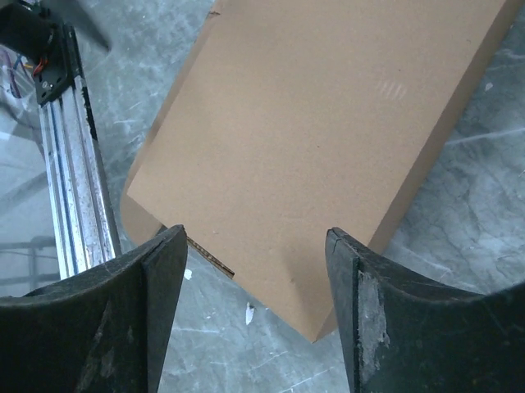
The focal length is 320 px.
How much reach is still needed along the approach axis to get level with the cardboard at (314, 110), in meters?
The cardboard at (314, 110): 0.080m.
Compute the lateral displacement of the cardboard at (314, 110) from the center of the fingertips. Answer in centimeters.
That's 3.0cm to the right.
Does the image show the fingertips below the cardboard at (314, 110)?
Yes.
